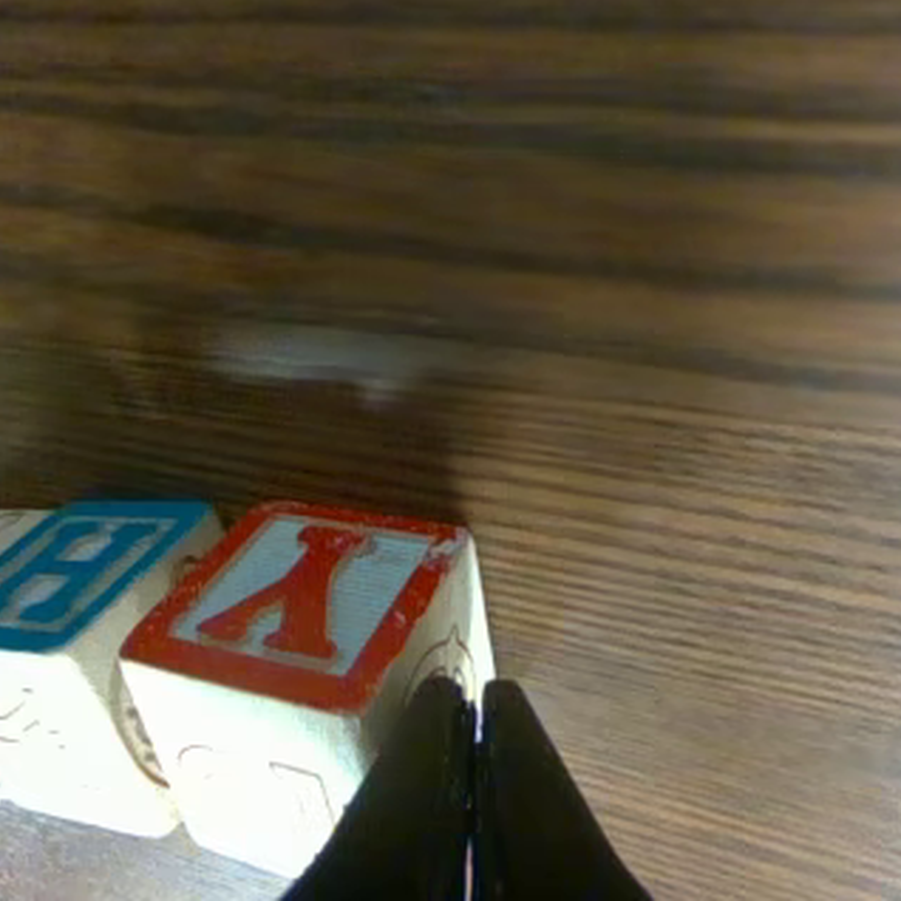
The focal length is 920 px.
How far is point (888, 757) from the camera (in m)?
0.101
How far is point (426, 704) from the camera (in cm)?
8.4
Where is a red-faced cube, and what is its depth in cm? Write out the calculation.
Position in the image: (324, 607)
Edge pixels: (173, 791), (443, 525)
Apparent size = √((443 - 173)² + (791 - 525)²) = 379 px
Physical size ≈ 4.2 cm
Distance = focal length · physical size / apparent size = 920 · 4.2 / 379 = 10.2 cm
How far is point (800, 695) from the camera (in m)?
0.101
